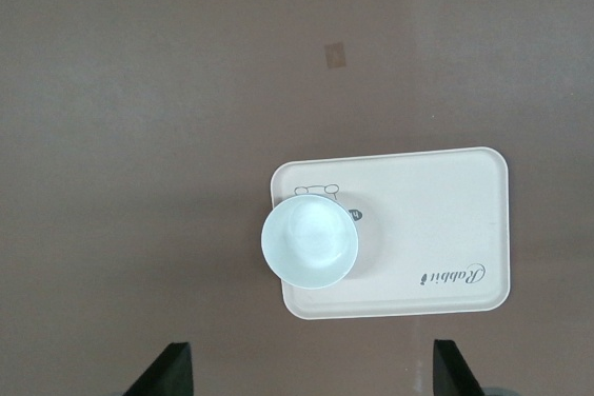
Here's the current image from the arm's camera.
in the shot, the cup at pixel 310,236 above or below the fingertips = above
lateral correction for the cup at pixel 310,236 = left
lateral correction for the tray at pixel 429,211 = right
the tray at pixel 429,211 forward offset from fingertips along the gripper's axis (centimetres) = 37.7
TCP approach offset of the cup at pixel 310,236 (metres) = 0.376
